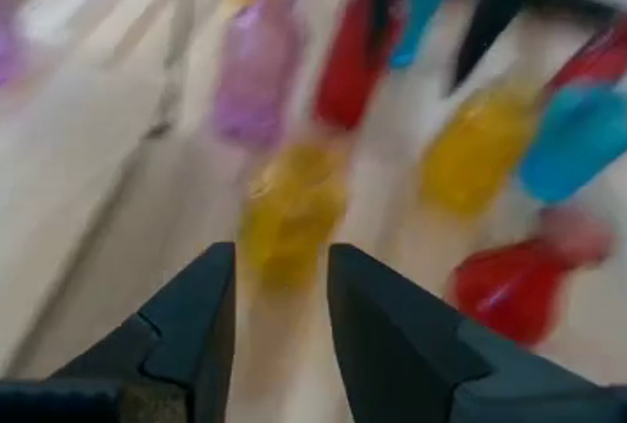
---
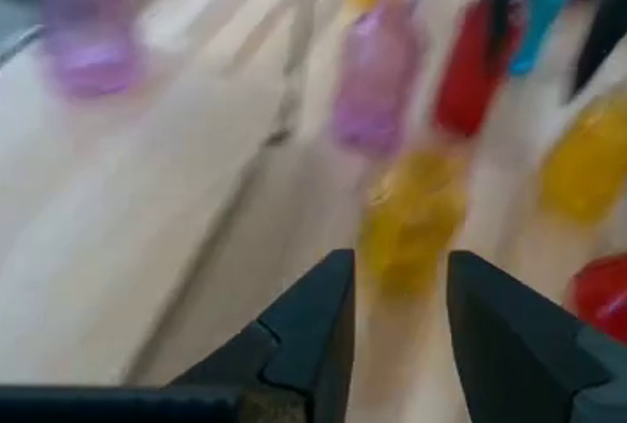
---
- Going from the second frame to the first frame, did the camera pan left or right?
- Right
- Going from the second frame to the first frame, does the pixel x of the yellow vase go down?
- Yes
